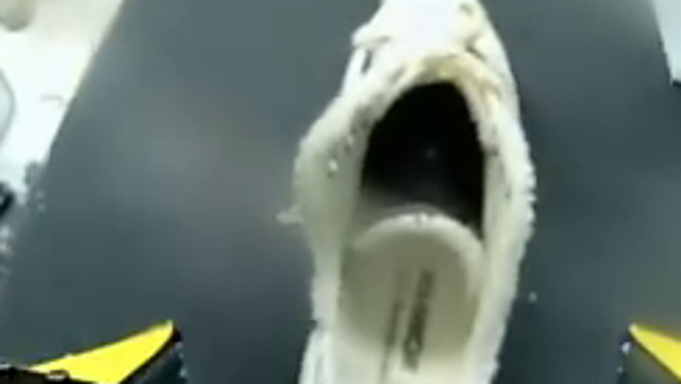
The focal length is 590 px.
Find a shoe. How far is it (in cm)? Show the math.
Position in the image: (415, 182)
Opposite edges: (309, 243), (526, 243)
Size in the image = 526 - 309 = 217 px
Real size ~ 8.4 cm
Depth = focal length * real size / size in the image = 590 * 8.4 / 217 = 22.8 cm
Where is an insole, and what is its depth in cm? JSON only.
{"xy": [401, 329], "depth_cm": 25.7}
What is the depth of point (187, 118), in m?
0.32
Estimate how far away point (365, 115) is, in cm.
23.5
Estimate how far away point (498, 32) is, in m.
0.40
